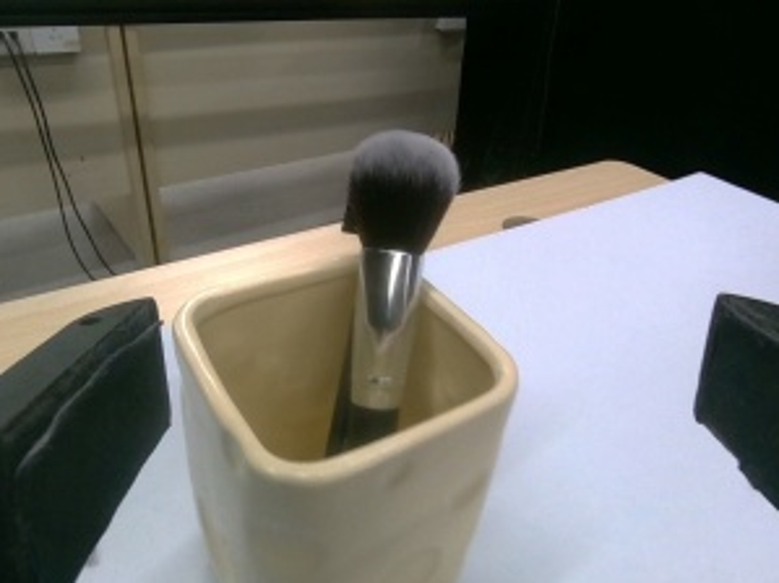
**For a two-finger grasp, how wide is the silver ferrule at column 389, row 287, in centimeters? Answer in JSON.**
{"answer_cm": 1.8}

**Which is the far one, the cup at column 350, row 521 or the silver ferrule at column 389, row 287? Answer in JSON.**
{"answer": "silver ferrule"}

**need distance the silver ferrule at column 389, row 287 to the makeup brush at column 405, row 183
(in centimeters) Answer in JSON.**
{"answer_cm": 3.2}

